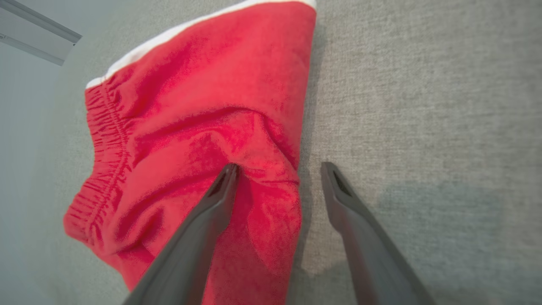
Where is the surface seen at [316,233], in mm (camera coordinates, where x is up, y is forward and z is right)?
(-38, 98, 21)

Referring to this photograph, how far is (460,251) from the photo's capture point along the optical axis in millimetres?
72

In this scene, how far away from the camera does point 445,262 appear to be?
7.4 cm

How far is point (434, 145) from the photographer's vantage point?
80mm

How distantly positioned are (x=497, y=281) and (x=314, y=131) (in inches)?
3.42

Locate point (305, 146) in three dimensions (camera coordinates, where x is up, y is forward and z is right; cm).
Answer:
(0.3, 10.6, 1.8)

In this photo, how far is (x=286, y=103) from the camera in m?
0.097

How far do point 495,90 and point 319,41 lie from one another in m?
0.078

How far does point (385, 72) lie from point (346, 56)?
0.021 metres

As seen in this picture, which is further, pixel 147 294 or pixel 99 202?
pixel 99 202

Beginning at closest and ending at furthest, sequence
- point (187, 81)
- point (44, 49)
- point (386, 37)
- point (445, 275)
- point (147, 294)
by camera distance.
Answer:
point (147, 294)
point (445, 275)
point (386, 37)
point (187, 81)
point (44, 49)

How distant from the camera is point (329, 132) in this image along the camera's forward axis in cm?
10.1

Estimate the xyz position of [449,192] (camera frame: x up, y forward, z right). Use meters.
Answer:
(-0.015, 0.076, 0.066)

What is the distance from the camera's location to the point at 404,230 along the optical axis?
0.081m

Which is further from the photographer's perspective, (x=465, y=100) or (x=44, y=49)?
(x=44, y=49)

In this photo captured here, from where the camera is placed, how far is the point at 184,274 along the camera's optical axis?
2.30 inches

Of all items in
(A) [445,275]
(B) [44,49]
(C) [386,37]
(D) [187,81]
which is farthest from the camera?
(B) [44,49]

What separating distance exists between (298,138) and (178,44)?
94 millimetres

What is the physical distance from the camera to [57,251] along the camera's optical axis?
0.815 ft

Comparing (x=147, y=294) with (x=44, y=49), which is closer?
(x=147, y=294)

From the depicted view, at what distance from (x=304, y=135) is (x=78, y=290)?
29.0 cm

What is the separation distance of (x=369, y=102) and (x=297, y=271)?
8.6 cm

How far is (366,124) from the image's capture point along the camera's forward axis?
0.306 ft
